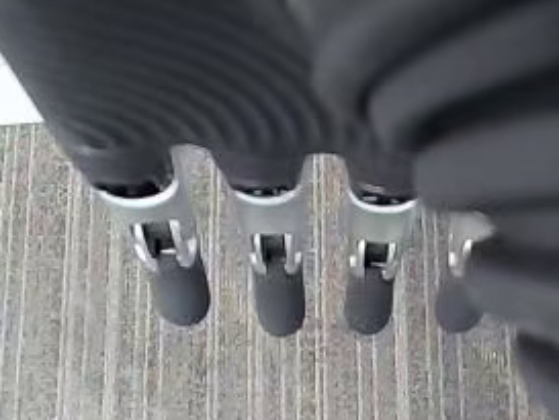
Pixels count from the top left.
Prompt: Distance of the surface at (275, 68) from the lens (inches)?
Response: About 3.4 inches

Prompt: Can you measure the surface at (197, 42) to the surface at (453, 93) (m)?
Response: About 0.034 metres

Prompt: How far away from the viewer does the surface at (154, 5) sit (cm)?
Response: About 8.2 centimetres

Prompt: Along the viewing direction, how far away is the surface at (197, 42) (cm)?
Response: About 8.6 centimetres

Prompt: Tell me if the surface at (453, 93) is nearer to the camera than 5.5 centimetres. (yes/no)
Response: No

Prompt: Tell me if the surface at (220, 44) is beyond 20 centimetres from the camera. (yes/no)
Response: No

